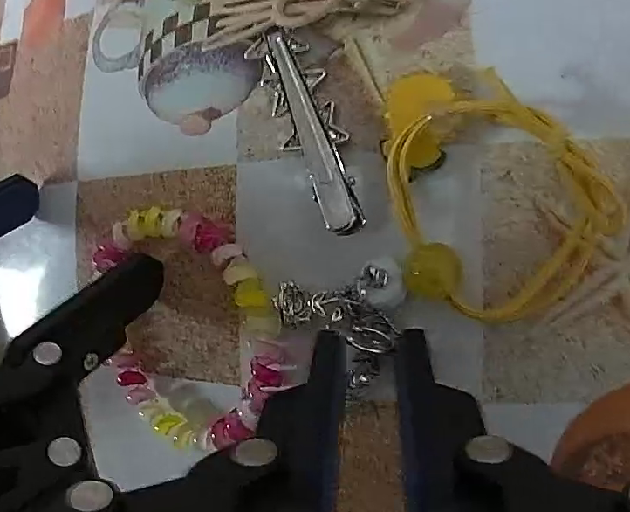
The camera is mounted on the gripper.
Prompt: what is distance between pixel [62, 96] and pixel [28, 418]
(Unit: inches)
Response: 4.8 inches

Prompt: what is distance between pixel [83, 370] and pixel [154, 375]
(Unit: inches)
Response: 1.5 inches

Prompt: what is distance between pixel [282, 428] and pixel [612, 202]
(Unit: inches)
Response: 3.4 inches

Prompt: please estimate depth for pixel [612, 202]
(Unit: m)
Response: 0.108 metres

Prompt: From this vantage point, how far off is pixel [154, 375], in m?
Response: 0.160 metres

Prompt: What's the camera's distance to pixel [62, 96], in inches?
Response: 7.0 inches

